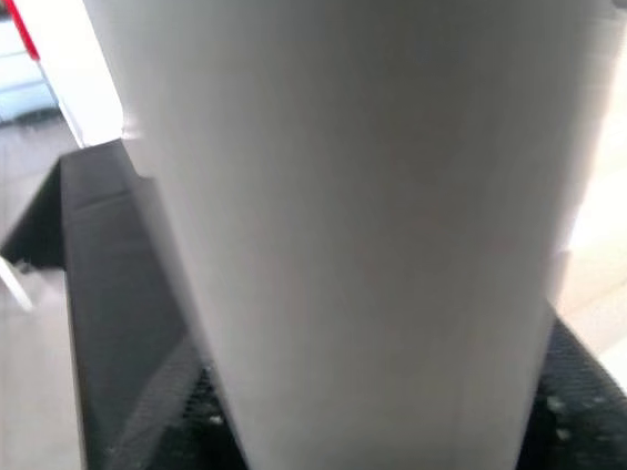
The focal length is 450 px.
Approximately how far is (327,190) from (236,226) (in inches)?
0.60

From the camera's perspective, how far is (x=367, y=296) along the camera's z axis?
62 mm

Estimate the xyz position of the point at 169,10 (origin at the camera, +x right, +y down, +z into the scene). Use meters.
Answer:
(-0.019, -0.030, 0.059)

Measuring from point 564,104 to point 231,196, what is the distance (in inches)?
1.87

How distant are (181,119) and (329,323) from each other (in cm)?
3.7

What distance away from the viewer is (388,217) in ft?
0.198

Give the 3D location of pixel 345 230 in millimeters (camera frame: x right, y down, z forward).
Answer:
(5, -1, 62)

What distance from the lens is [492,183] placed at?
60 millimetres

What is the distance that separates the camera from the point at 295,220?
6.3 centimetres

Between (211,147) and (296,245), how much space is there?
1.9 cm

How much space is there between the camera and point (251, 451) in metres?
0.075

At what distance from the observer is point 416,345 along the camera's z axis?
6.4 cm

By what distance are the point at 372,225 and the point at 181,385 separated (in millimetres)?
35

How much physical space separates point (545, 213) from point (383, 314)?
1.13 inches

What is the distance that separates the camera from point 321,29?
0.183ft

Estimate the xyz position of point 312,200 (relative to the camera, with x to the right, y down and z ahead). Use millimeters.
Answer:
(0, -5, 62)

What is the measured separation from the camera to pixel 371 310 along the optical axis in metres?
0.062

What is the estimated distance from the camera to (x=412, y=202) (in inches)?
2.33
